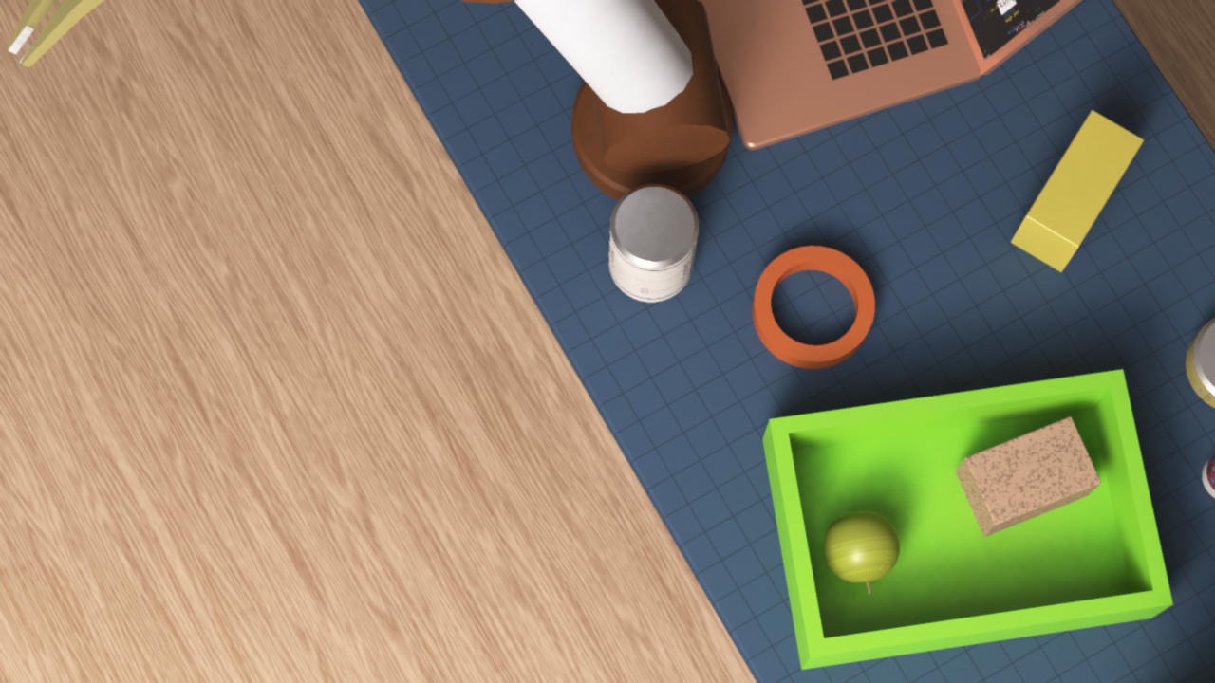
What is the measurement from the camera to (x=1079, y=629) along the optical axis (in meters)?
1.958

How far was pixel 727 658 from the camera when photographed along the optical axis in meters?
2.649

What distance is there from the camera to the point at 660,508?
198.4 cm

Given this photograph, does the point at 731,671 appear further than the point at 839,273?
Yes

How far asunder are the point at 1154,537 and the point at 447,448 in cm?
102.8

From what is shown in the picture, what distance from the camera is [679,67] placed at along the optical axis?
187.9cm

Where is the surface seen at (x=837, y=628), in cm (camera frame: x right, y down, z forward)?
(19.4, 24.2, 195.3)

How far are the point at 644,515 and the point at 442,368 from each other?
0.295m

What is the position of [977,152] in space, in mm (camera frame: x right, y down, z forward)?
(330, -169, 2071)

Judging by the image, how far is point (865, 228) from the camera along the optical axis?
6.729 ft

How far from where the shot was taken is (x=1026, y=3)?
202.0cm

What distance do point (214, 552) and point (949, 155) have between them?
3.453 feet

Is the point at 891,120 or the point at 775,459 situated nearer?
the point at 775,459

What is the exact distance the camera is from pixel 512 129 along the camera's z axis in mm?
2072

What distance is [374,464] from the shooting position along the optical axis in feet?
8.873

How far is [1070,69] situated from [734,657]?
34.14 inches

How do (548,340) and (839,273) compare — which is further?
(548,340)
